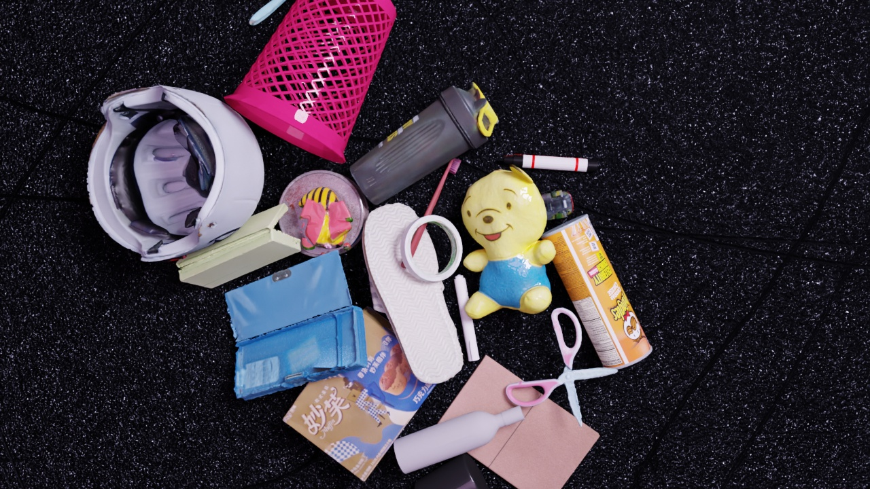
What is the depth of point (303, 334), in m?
0.903
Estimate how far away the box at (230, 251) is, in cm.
92.3
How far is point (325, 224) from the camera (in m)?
0.880
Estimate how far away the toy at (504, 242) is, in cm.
89.6
